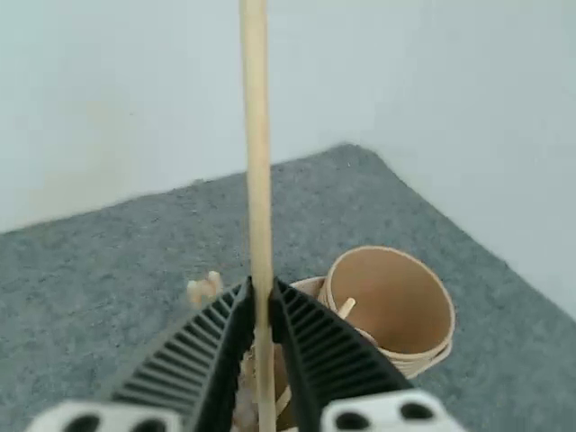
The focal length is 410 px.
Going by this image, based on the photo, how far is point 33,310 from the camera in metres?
0.333

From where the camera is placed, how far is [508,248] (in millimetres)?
579

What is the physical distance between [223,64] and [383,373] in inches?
17.11

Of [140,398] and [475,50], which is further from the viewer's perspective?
[475,50]

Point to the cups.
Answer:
[391,307]

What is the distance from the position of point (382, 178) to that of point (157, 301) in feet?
1.269

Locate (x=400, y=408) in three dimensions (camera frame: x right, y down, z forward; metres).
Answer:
(0.021, 0.034, 0.073)

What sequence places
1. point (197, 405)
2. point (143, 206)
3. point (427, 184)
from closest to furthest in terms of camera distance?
point (197, 405), point (143, 206), point (427, 184)

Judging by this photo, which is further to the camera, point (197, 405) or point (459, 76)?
point (459, 76)

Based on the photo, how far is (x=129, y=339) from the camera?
1.115 ft

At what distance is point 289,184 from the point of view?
0.534m

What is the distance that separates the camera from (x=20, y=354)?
310mm

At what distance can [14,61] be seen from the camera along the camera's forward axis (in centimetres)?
34.4

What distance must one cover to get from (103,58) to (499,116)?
0.490m

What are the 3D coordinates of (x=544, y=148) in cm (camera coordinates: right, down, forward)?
(33.3, -9.4, 52.2)

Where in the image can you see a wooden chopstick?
[256,162]

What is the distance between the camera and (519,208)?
57.3 centimetres

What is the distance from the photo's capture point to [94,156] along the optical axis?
0.446 meters

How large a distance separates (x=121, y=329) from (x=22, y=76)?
23.7 centimetres
